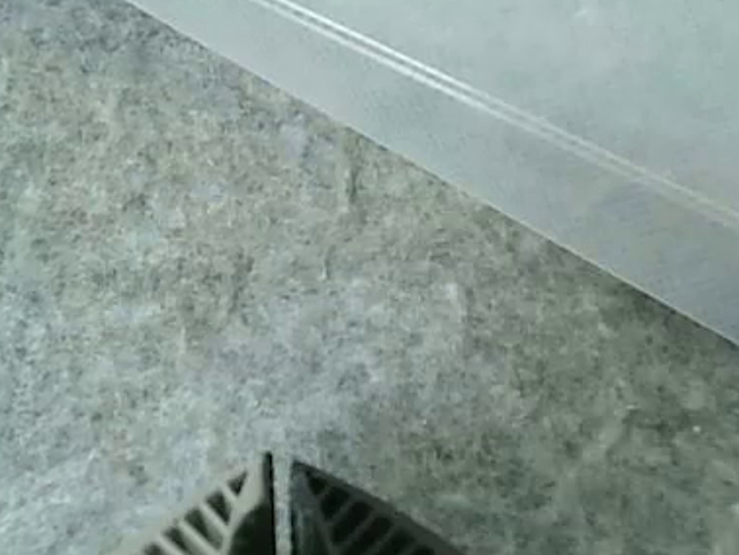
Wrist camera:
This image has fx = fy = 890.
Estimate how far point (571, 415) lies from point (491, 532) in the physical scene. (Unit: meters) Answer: About 0.027 meters
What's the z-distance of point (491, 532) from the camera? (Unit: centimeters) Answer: About 16.6 centimeters
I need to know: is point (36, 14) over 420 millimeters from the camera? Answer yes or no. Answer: No
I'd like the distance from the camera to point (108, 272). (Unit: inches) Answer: About 7.4 inches
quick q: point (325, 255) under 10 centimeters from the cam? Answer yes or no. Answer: No
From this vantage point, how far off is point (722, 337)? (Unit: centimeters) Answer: About 17.4 centimeters
